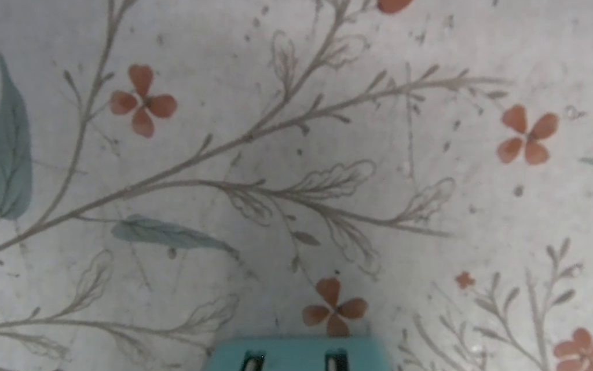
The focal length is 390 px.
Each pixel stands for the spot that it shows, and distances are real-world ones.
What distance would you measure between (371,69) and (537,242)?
2.01 inches

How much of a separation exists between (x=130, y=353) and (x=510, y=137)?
0.333ft

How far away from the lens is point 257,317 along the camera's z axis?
0.305ft

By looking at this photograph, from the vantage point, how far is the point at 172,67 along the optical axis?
0.287 ft

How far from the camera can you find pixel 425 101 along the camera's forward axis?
0.085 meters

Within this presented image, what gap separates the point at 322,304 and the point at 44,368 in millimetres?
75

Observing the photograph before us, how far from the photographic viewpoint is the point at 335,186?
0.088 m

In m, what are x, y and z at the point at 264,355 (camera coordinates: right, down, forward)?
(-0.007, 0.036, 0.086)

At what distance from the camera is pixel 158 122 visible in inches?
3.51

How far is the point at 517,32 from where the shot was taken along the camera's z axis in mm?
82

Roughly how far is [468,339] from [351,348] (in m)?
0.028

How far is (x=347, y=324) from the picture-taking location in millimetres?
92

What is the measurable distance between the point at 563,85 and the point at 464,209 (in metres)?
0.030

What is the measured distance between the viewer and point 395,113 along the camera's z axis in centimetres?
8.6

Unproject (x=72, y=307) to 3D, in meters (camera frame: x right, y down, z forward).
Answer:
(-0.057, 0.029, 0.096)

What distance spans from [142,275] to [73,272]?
0.017 m

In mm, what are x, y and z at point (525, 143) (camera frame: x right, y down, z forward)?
(49, -8, 85)

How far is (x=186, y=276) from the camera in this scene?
0.093m
